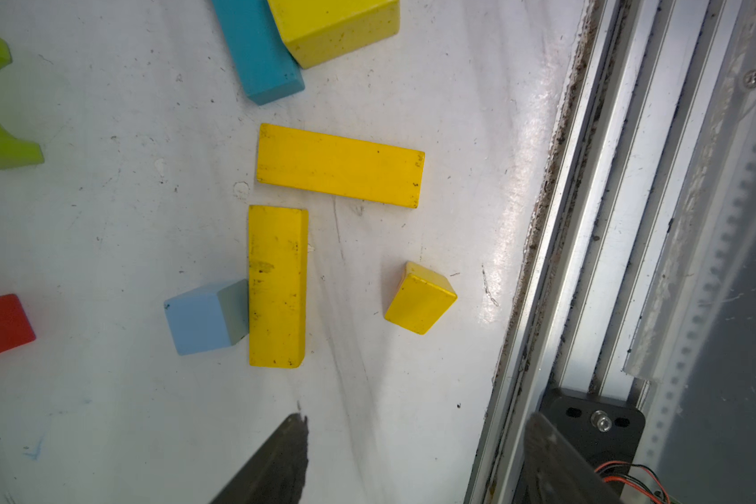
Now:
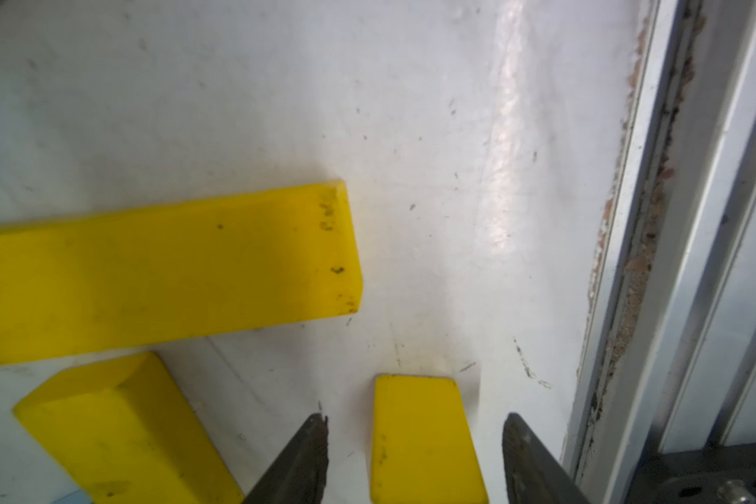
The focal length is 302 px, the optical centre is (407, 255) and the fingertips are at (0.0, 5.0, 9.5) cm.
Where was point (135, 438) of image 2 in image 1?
[293, 240]
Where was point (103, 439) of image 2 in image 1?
[278, 235]
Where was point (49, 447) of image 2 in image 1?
[253, 231]
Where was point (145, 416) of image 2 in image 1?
[303, 230]
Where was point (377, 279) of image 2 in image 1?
[423, 207]
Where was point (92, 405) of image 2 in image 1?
[285, 214]
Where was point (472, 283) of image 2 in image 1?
[467, 224]
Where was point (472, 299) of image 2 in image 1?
[465, 233]
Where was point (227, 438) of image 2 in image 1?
[315, 276]
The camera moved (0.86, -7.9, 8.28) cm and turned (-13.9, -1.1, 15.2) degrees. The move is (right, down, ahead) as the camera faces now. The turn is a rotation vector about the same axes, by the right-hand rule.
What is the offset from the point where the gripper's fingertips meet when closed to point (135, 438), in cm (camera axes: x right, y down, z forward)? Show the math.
Match in image 1: (293, 240)
Lens distortion: small
With the camera's turn undone = (293, 240) rotated by (13.9, 1.1, -15.2) degrees = (286, 197)
Parallax in y = 197 - 438 = -241 px
Pixels from centre = 197 - 255 = -58 px
Depth = (focal length × move down - pixels from centre × move ahead) / parallax = (302 × (-7.9) - (-58) × 8.28) / (-241) = (-2385.8 - (-480.24)) / (-241) = -1905.56 / (-241) = 7.9 cm
Right of the camera ≈ -7.2 cm
Down from the camera ≈ 4.5 cm
Offset = (right, down, depth) - fingertips = (-7.2, 4.5, 7.9) - (0.0, 5.0, 9.5) = (-7.2, -0.5, -1.6) cm
Between the fingers? no
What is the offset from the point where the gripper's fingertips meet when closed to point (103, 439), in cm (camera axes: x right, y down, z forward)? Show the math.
Match in image 1: (278, 235)
Lens distortion: small
With the camera's turn undone = (278, 235) rotated by (13.9, 1.1, -15.2) degrees = (270, 196)
Parallax in y = 196 - 439 = -243 px
Pixels from centre = 196 - 255 = -59 px
Depth = (focal length × move down - pixels from centre × move ahead) / parallax = (302 × (-7.9) - (-59) × 8.28) / (-243) = (-2385.8 - (-488.52)) / (-243) = -1897.28 / (-243) = 7.8 cm
Right of the camera ≈ -7.9 cm
Down from the camera ≈ 4.5 cm
Offset = (right, down, depth) - fingertips = (-7.9, 4.5, 7.8) - (0.0, 5.0, 9.5) = (-7.9, -0.5, -1.7) cm
Between the fingers? no
